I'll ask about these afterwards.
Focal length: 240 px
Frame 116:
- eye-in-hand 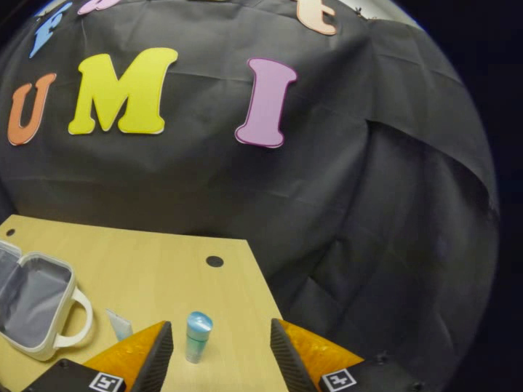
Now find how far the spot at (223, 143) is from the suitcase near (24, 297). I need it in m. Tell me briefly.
Around 0.711 metres.

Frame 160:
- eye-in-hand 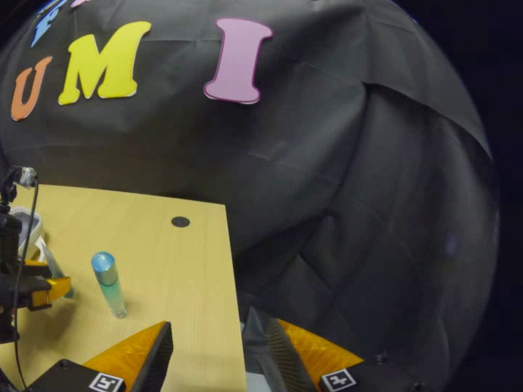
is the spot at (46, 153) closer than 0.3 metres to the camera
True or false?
False

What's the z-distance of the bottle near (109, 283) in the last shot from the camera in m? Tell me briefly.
0.269 metres from the camera.

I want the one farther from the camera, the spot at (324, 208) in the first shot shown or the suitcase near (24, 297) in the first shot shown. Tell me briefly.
The spot at (324, 208) in the first shot shown.

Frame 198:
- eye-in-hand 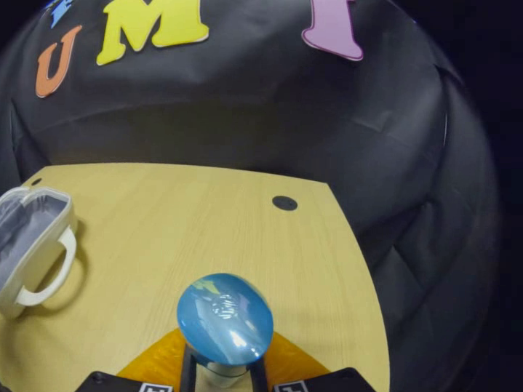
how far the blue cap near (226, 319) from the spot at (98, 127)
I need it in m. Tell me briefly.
0.757 metres or so.

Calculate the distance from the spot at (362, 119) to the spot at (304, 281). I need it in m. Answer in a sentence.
They're about 0.510 metres apart.

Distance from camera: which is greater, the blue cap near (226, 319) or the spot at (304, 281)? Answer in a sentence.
The spot at (304, 281) is deeper.

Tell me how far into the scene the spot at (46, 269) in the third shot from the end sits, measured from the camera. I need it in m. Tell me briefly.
Maybe 0.346 metres.

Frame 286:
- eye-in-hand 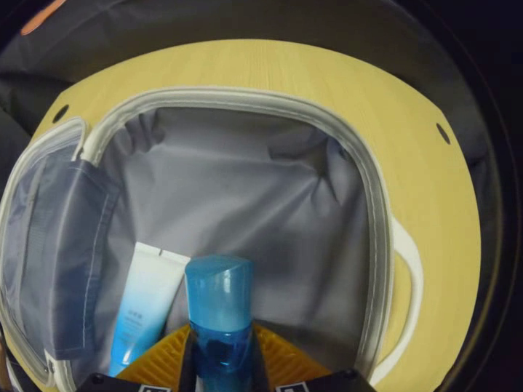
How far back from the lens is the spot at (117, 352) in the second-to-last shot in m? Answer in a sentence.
I'd say 0.177 metres.

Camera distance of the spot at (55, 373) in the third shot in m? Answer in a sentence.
The camera is 0.116 metres from the spot at (55, 373) in the third shot.

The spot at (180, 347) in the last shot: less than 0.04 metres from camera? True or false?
False

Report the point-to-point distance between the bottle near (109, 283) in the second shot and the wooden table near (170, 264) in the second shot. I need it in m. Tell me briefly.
Close to 0.249 metres.

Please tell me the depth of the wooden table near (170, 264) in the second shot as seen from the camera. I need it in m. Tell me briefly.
Maybe 0.513 metres.

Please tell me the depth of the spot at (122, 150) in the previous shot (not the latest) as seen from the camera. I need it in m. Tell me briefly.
Maybe 0.634 metres.

